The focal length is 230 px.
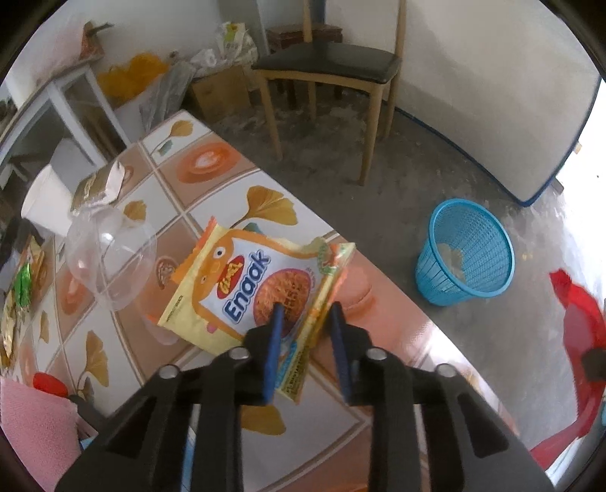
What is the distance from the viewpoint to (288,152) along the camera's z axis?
0.81 meters

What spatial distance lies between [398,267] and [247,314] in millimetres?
532

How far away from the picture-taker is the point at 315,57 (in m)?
0.48

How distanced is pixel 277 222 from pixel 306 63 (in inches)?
22.44

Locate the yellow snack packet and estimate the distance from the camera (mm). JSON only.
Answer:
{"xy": [242, 288], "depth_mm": 124}

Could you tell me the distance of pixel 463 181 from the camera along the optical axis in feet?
2.26

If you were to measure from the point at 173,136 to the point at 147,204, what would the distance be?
11.5cm

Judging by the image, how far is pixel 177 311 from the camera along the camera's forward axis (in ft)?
0.39

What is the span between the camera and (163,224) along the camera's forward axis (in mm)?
168

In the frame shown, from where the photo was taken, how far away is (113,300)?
0.14 metres

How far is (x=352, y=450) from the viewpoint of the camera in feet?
0.29

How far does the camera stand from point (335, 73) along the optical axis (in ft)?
1.44

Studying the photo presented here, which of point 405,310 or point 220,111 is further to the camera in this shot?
point 220,111

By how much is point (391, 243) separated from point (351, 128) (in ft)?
1.80

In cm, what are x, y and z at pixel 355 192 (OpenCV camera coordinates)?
(16.6, -18.9, 69.4)

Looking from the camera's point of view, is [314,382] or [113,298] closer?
[314,382]

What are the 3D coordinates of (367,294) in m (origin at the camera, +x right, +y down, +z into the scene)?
(0.042, 0.026, 0.145)

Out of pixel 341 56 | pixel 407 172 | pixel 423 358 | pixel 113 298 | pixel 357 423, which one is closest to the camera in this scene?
pixel 357 423
